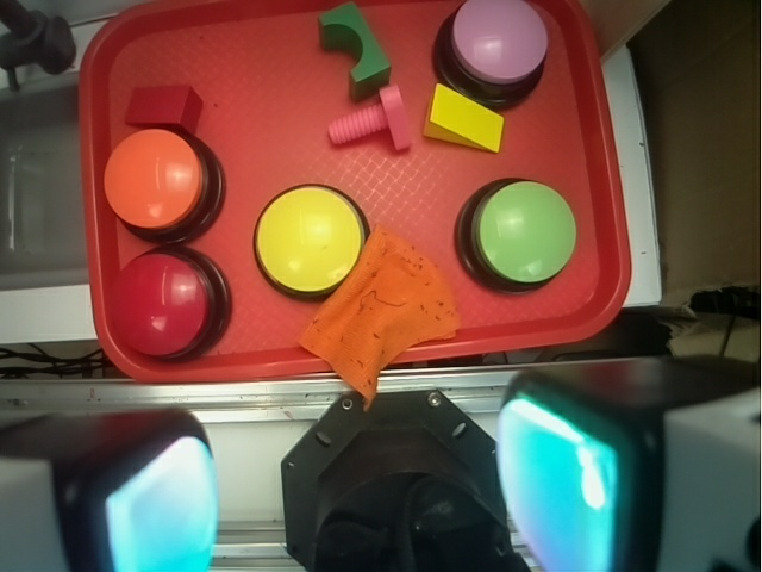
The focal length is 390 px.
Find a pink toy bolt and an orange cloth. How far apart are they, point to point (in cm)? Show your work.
Pink toy bolt: at (370, 122), depth ~ 28.6 cm
Orange cloth: at (381, 314), depth ~ 26.6 cm
Difference in the image plane ~ 14.0 cm
Depth difference = 28.6 - 26.6 = 2.0 cm
Distance = sqrt(difference in the image plane**2 + depth difference**2) = sqrt(14.0**2 + 2.0**2) = 14.1 cm
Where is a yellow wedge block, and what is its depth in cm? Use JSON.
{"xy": [461, 122], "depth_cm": 28.9}
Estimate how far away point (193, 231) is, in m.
0.29
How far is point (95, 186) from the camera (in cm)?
29.2
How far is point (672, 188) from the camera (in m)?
0.30
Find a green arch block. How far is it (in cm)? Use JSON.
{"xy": [355, 49], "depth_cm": 29.9}
